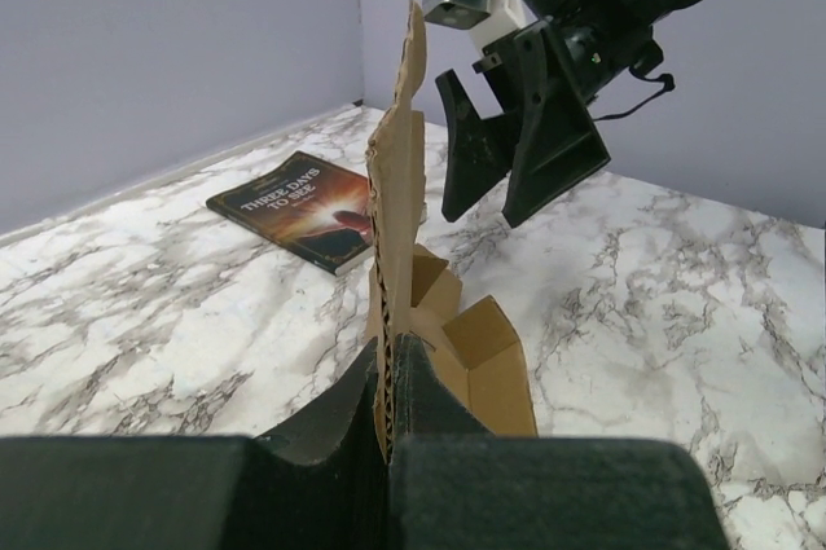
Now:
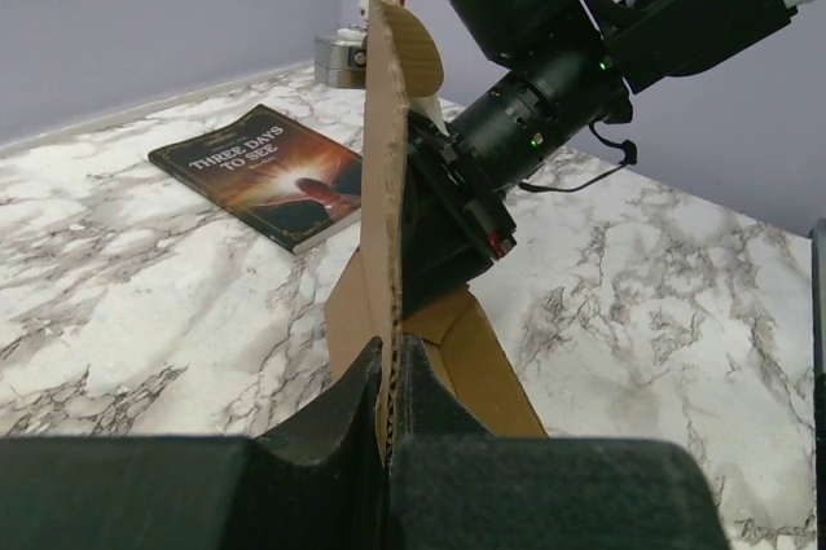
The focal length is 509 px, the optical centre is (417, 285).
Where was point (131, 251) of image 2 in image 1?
[198, 282]
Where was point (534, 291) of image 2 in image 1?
[552, 293]
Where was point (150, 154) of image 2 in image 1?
[208, 201]
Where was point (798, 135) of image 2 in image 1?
[799, 132]
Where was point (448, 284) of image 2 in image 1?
moved
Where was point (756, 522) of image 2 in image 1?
[768, 480]
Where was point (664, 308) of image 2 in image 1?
[677, 300]
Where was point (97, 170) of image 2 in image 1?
[165, 218]
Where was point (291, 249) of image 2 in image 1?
[333, 271]
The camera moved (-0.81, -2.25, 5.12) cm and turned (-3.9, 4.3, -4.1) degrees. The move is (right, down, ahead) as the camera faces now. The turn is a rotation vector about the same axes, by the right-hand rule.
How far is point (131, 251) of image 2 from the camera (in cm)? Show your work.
Match in image 1: (198, 282)
Lens distortion: small
Without the rotation = (198, 282) rotated by (3.9, -4.3, 4.1) degrees = (152, 229)
Parallax in y = 229 - 251 = -22 px
Pixels from centre = 229 - 285 = -56 px
Depth = (focal length · move down - pixels from centre · move ahead) / parallax = (509 · (-2.25) - (-56) · 5.12) / (-22) = (-1145.25 - (-286.72)) / (-22) = -858.53 / (-22) = 39.0 cm
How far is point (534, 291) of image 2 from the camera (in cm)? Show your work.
Match in image 1: (552, 293)
Lens distortion: small
Without the rotation = (552, 293) rotated by (3.9, -4.3, 4.1) degrees = (512, 267)
Parallax in y = 267 - 291 = -24 px
Pixels from centre = 267 - 285 = -18 px
Depth = (focal length · move down - pixels from centre · move ahead) / parallax = (509 · (-2.25) - (-18) · 5.12) / (-24) = (-1145.25 - (-92.16)) / (-24) = -1053.09 / (-24) = 43.9 cm
